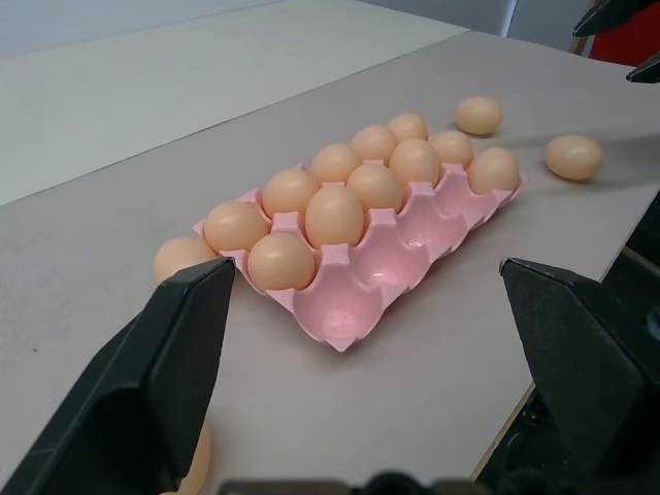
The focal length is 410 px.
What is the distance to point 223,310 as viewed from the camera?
9.1cm

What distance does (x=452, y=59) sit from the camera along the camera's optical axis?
61.1cm

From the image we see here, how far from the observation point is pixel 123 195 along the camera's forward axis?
13.18 inches

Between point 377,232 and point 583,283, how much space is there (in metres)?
0.18

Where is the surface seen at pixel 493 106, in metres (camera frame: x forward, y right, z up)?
(0.404, 0.163, 0.144)

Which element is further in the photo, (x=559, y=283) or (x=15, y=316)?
(x=15, y=316)

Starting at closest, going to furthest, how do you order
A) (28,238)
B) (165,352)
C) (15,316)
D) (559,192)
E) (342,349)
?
(165,352) → (342,349) → (15,316) → (28,238) → (559,192)

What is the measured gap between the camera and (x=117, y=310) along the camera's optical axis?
24.5 cm

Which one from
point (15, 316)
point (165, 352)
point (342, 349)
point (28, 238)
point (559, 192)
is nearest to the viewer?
point (165, 352)

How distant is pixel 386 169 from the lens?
28.1 centimetres

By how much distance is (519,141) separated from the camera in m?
0.41

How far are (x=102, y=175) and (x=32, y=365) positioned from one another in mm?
196

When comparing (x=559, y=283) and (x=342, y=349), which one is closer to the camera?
(x=559, y=283)

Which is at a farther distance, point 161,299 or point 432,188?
point 432,188

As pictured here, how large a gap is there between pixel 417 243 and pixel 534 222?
11.0cm

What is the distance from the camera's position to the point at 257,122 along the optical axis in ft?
1.43

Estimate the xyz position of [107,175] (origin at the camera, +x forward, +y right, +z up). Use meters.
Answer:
(0.358, -0.197, 0.066)

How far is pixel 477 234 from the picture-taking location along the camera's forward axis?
1.013 feet

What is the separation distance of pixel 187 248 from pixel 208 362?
0.17m

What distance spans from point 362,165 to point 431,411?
16.4 centimetres

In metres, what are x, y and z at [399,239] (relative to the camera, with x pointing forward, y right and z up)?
(0.261, 0.044, 0.007)

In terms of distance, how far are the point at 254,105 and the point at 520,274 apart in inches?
16.98

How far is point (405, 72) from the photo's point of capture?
0.56 m
